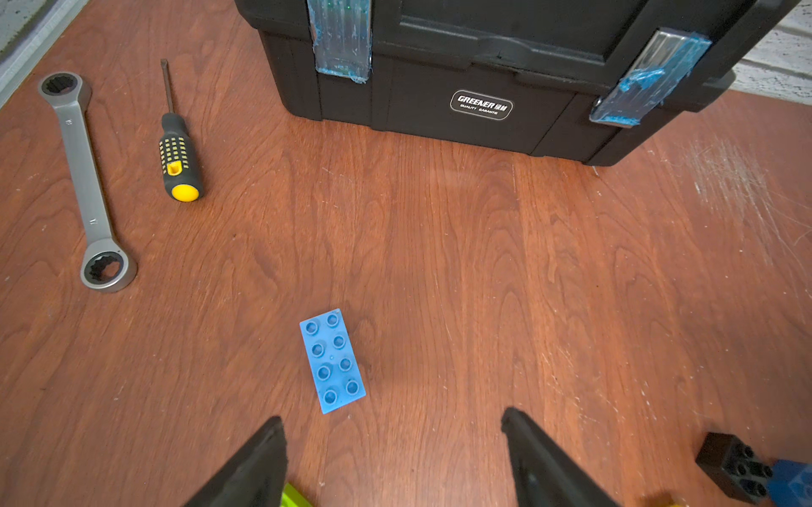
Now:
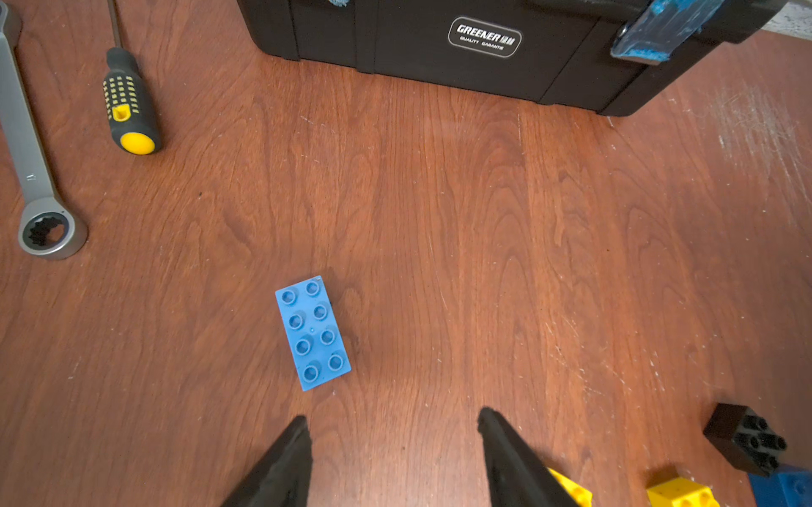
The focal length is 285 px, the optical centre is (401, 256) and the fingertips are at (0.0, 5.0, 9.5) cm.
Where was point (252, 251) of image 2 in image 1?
[279, 286]
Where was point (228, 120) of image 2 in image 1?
[260, 171]
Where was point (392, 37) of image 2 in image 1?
[403, 104]
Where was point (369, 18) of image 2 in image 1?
[383, 89]
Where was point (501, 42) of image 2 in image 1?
[495, 108]
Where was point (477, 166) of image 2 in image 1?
[477, 211]
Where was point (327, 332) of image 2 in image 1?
[345, 359]
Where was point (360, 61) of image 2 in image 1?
[375, 122]
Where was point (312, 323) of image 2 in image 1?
[332, 351]
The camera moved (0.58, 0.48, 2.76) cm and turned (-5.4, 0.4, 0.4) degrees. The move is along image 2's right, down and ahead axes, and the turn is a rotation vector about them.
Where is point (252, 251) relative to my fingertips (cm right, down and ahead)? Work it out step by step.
In image 1: (279, 286)
Lens distortion: small
With the camera's turn undone = (279, 286) rotated by (5.4, -0.4, -0.4) degrees = (277, 260)
Disparity in x = 277 − 252 = 25 px
Pixels from centre = 277 − 401 = -124 px
Depth = (focal length × move right − pixels from centre × move ahead) / disparity = (285 × 0.58 − (-124) × 2.76) / 25 = (165.3 − (-342.24)) / 25 = 507.54 / 25 = 20.3 cm
Right of the camera = (x − centre x) × depth / focal length = (252 − 401) × 20.3 / 285 = -10.6 cm
Down from the camera = (y − centre y) × depth / focal length = (251 − 256) × 20.3 / 285 = -0.4 cm
From the fingertips = (right, down, depth) − fingertips = (-10.6, -0.4, 20.3) − (0.0, 5.0, 9.5) = (-10.6, -5.4, 10.8) cm
Between the fingers? no
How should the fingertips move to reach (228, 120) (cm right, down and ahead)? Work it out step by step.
In image 1: (260, 171)
Lens distortion: small
With the camera's turn undone = (260, 171) rotated by (5.4, -0.4, -0.4) degrees = (252, 141)
Disparity in x = 252 − 228 = 24 px
Pixels from centre = 252 − 401 = -149 px
Depth = (focal length × move right − pixels from centre × move ahead) / disparity = (285 × 0.58 − (-149) × 2.76) / 24 = (165.3 − (-411.24)) / 24 = 576.54 / 24 = 24.0 cm
Right of the camera ≈ -14.6 cm
Down from the camera ≈ -10.8 cm
From the fingertips = (right, down, depth) − fingertips = (-14.6, -10.8, 24.0) − (0.0, 5.0, 9.5) = (-14.6, -15.8, 14.5) cm
Between the fingers? no
